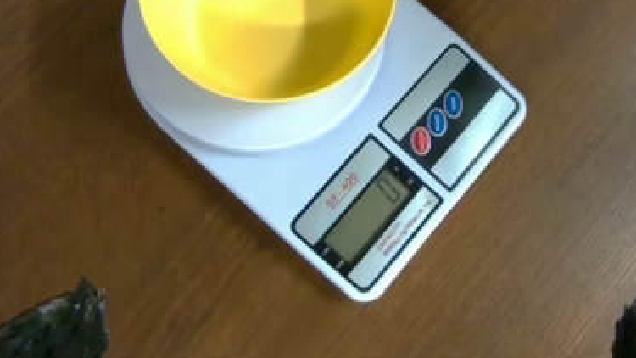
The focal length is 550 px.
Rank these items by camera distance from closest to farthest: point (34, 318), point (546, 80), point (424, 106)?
point (34, 318) → point (424, 106) → point (546, 80)

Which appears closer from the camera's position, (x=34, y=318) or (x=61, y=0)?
(x=34, y=318)

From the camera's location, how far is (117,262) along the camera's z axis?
1.061ft

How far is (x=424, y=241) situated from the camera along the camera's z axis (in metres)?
0.320

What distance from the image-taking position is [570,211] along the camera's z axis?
0.320 metres

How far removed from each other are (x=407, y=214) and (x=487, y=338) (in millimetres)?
85

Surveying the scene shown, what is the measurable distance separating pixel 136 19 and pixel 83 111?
6.9 centimetres

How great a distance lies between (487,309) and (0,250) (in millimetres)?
275

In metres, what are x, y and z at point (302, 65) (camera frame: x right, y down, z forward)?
(-0.008, -0.060, 0.291)

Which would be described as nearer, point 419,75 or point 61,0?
point 419,75

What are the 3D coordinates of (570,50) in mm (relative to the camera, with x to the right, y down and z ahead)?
(161, -82, 333)

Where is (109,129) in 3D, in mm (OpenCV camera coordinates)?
(-121, -29, 333)

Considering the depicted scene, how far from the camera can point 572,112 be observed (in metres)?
0.328

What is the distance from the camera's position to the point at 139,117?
33.3 centimetres

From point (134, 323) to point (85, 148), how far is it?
103mm

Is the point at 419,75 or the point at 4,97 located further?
the point at 4,97

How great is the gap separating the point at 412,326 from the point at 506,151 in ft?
0.382

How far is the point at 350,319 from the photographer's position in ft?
1.037

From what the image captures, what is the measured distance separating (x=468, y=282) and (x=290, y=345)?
0.106m

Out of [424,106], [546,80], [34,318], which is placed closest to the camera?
[34,318]

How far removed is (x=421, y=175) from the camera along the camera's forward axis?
1.008 ft

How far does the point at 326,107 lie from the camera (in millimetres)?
292

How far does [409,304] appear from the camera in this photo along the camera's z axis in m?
0.316
